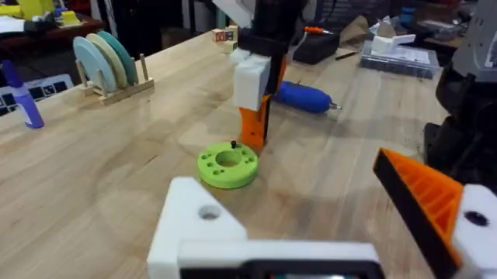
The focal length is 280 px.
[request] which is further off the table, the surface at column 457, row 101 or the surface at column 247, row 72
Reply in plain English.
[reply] The surface at column 247, row 72 is higher.
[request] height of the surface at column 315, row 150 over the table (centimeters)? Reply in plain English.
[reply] Its height is 0.0 cm.
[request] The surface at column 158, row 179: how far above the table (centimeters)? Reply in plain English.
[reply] Its height is 0.0 cm.
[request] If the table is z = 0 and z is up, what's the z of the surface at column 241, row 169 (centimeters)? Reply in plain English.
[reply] Its height is 2.0 cm.
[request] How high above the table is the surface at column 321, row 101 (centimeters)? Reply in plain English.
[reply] It's 3.5 cm up.
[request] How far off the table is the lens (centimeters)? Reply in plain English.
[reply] It's 28.4 cm up.
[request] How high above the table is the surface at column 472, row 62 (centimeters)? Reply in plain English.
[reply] Its height is 17.7 cm.
